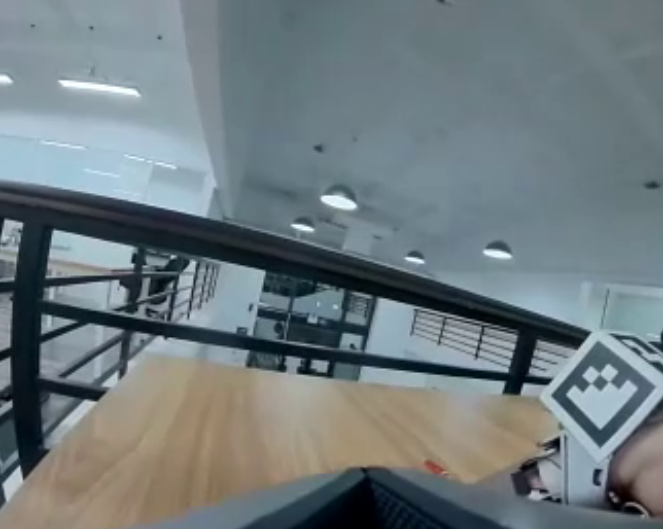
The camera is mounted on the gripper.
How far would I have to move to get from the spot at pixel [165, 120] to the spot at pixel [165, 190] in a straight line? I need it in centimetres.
104 cm
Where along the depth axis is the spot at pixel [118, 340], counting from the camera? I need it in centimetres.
157 cm
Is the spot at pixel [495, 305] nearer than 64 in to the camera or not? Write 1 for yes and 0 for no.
1
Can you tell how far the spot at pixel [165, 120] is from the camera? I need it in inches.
165 in
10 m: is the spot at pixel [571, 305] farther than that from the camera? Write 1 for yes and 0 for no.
0
